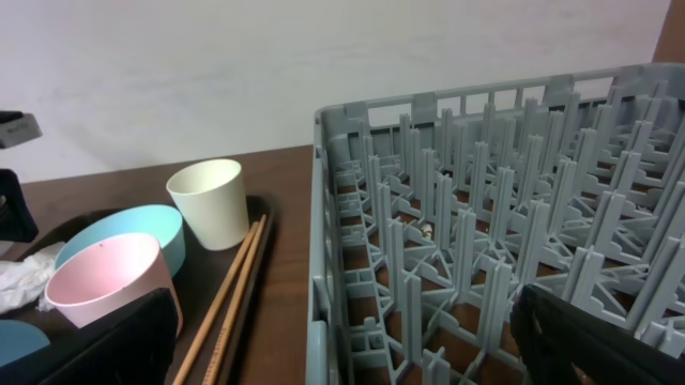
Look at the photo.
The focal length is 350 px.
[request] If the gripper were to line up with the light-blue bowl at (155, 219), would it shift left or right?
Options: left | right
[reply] left
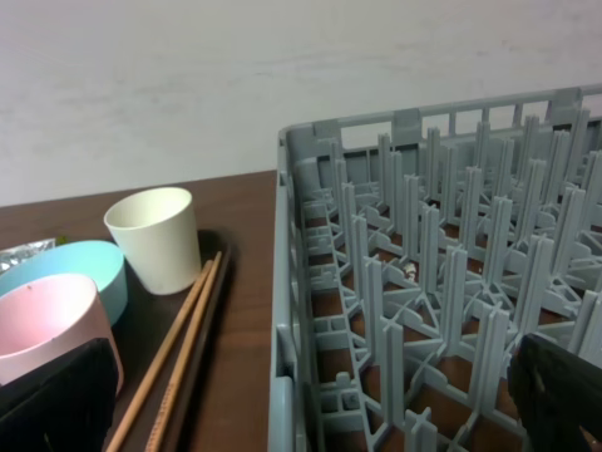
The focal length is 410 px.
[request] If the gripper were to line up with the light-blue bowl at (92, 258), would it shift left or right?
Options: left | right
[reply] left
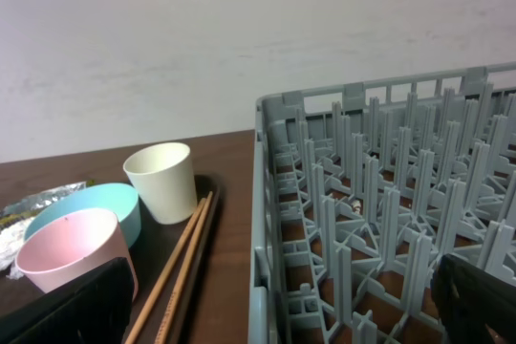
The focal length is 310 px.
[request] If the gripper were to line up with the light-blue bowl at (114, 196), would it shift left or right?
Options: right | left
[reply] left
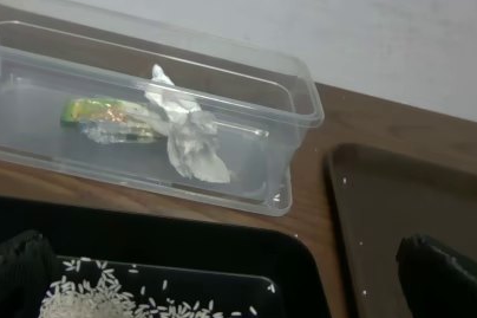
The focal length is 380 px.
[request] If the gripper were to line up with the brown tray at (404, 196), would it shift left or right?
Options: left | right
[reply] right
